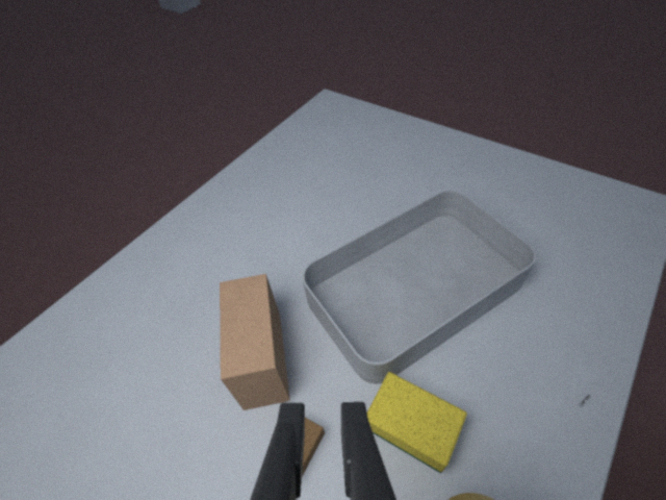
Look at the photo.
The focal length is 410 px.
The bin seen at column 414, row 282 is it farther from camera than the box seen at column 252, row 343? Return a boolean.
true
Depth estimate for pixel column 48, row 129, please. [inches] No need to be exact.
Roughly 81 inches.
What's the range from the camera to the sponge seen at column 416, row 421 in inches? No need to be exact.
Depth: 16 inches.
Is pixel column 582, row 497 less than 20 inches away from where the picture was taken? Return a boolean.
true
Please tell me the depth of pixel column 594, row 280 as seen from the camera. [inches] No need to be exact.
21 inches from the camera.
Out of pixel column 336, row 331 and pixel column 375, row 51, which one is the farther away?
Pixel column 375, row 51 is the more distant one.
